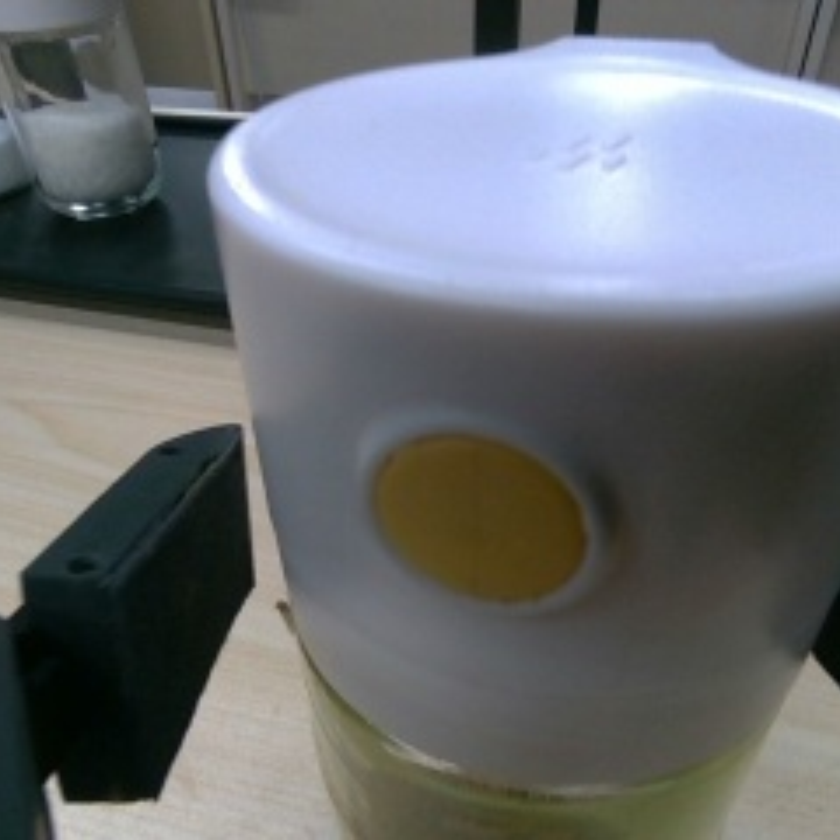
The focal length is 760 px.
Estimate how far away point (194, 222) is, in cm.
35.0
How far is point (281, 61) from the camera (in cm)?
170.2
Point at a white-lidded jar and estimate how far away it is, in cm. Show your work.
Location: (57, 43)
Endpoints: (12, 117), (140, 79)
Size in the image = √((140 - 12)² + (117 - 79)²) = 134 px
True size ≈ 5.5 cm
Distance = focal length · true size / size in the image = 760 · 5.5 / 134 = 31.2 cm
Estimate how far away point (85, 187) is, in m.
0.34
